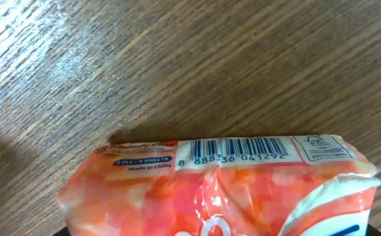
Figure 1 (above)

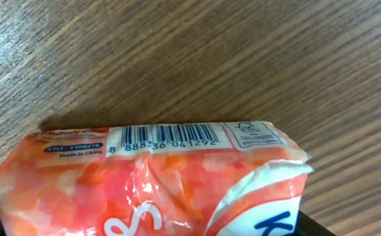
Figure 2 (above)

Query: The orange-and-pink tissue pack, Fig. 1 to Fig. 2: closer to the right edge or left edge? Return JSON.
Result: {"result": "left edge"}
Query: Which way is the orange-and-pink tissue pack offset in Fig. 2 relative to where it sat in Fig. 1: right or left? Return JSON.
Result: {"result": "left"}
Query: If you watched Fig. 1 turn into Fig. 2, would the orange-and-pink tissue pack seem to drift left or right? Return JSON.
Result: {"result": "left"}
